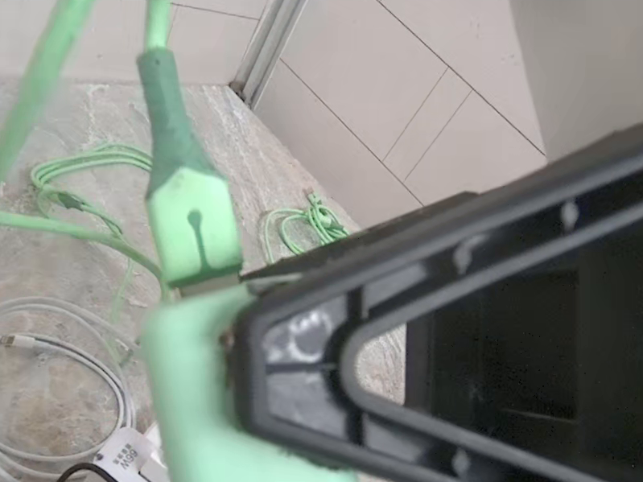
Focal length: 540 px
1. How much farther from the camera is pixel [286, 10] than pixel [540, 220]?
Approximately 683 mm
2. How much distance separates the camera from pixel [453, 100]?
Approximately 689 mm
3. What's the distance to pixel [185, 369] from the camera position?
Approximately 68 mm
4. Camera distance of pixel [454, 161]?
Approximately 695 mm
